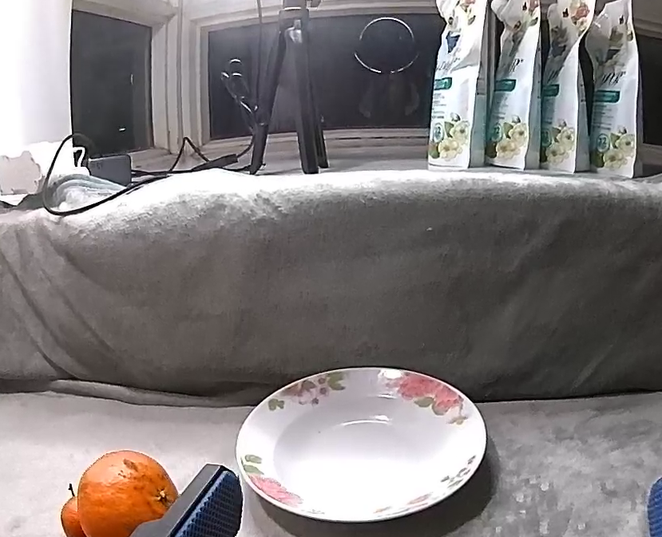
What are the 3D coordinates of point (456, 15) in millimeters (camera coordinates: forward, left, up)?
(498, -126, 294)

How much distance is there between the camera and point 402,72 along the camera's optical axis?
43.46 inches

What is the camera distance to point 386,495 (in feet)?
1.00

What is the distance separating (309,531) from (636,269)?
1.069 ft

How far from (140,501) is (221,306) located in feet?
0.60

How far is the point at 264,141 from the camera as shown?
0.52m

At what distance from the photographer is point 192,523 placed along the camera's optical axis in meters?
0.09

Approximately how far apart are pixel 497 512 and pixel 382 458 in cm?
9.8

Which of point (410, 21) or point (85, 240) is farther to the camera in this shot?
point (410, 21)

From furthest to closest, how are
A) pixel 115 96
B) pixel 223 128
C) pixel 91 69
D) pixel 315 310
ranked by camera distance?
pixel 223 128 → pixel 115 96 → pixel 91 69 → pixel 315 310

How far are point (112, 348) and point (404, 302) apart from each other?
0.29 meters

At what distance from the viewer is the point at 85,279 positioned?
0.43 m

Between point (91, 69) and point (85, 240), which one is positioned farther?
point (91, 69)

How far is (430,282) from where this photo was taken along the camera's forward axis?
0.38 m

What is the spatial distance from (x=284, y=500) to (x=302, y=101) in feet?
1.19

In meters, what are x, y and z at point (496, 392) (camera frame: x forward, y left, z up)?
(0.400, -0.142, -0.107)

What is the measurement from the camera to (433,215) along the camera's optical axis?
370 millimetres

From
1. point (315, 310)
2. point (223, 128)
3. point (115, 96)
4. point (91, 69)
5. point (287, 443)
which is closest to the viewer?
point (287, 443)

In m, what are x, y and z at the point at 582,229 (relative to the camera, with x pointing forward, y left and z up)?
(0.352, -0.196, 0.035)

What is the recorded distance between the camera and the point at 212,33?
3.704 feet

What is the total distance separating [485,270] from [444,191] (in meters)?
0.07

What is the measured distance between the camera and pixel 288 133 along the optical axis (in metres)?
1.18
